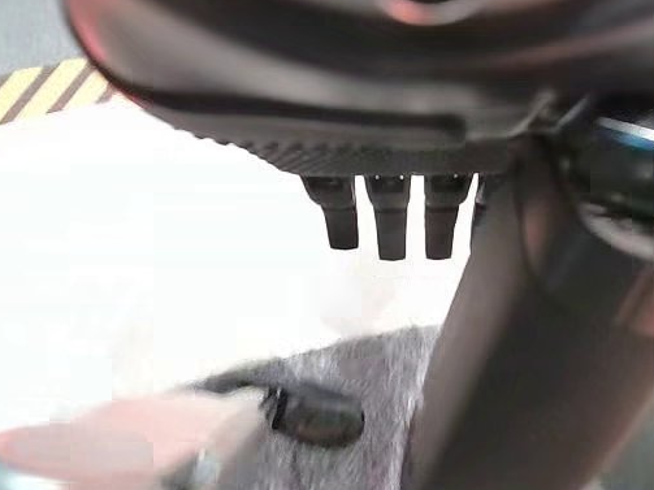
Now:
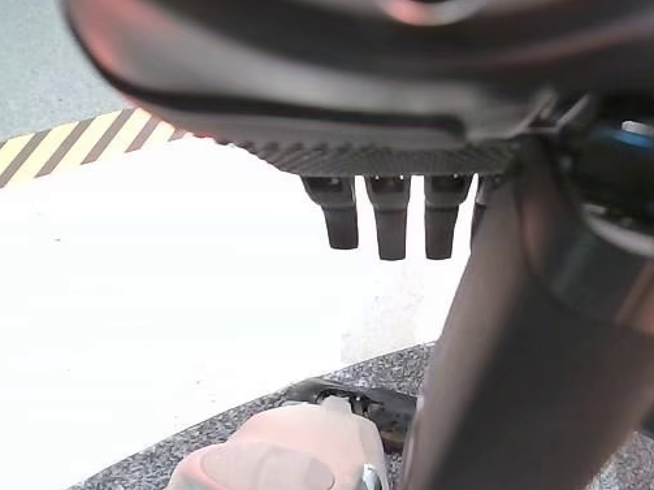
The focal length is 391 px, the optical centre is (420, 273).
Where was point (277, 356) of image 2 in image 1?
[194, 355]
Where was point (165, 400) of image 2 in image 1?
[69, 397]
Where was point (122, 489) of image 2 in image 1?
hidden
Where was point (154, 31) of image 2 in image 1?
on the gripper
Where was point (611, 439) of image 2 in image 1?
on the gripper
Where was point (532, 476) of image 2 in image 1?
on the gripper
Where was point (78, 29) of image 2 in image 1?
on the gripper
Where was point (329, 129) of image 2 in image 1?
on the gripper
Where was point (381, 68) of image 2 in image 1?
on the gripper
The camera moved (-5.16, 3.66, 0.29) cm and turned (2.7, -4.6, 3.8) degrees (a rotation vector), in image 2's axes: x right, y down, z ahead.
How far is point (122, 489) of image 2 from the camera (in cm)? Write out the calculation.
In image 1: hidden, so can't triangulate
Depth ≈ 43.2 cm
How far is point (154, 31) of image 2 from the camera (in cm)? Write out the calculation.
In image 1: it moves with the camera, so can't triangulate
Depth ≈ 4.6 cm
